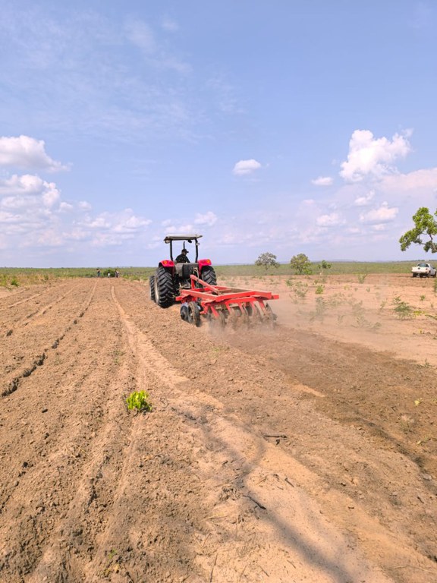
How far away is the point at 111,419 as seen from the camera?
3732 mm

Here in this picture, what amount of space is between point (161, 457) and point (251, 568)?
1.25m

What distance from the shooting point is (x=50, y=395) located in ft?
14.4

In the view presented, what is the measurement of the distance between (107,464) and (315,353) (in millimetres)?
4245

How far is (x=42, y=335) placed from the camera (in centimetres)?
771

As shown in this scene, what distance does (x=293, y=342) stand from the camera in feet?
22.9

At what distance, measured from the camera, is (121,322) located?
373 inches

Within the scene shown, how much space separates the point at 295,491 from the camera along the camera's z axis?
8.46ft

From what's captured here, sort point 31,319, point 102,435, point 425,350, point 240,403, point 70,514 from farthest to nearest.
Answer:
1. point 31,319
2. point 425,350
3. point 240,403
4. point 102,435
5. point 70,514

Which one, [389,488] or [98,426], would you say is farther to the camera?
[98,426]

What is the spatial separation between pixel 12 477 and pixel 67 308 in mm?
10174

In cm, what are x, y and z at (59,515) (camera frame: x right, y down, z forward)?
(-107, 151, 239)

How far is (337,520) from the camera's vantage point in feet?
7.61

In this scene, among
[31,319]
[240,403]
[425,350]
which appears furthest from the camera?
[31,319]

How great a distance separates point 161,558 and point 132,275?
45035 mm

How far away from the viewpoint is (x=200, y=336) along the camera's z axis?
7.57 meters

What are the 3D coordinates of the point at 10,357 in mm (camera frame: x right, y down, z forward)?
(-3534, 1114, 6023)

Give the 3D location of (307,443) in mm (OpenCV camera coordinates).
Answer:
(818, 1396, 3258)

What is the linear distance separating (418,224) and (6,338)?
37.7 meters

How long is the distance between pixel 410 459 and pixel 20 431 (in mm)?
3630

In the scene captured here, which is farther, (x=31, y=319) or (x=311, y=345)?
(x=31, y=319)

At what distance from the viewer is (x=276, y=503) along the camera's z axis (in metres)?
2.44
